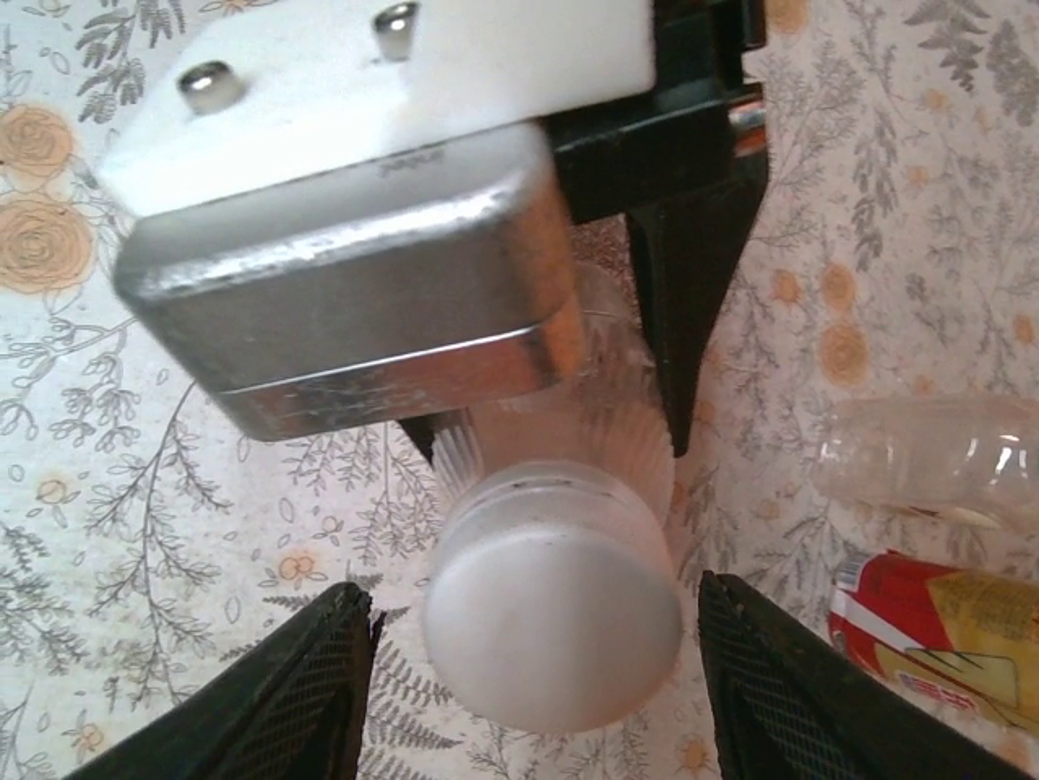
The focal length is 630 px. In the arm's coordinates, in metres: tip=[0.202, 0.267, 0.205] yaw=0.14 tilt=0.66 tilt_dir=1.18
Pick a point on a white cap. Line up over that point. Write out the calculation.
White cap: at (554, 616)
Spot straight below the gripper: (535, 607)
Offset right in the image ≈ 0.001 m
Offset up in the image ≈ 0.000 m
Image right, in the arm's axes = (cos(yaw), sin(yaw)) = (cos(0.14), sin(0.14)) = (0.990, 0.140)
Image up, in the arm's axes = (-sin(yaw), cos(yaw)) = (-0.140, 0.990)
Move = offset right × image right + offset up × image up = 0.001 × (0.990, 0.140) + 0.000 × (-0.140, 0.990) = (0.001, 0.000) m
Goal = tip + move = (0.202, 0.267) + (0.001, 0.000) = (0.203, 0.267) m
Length of the move = √(0.001² + 0.000²) = 0.001 m
Already lined up (within 0.02 m)? 0.001 < 0.02, so yes
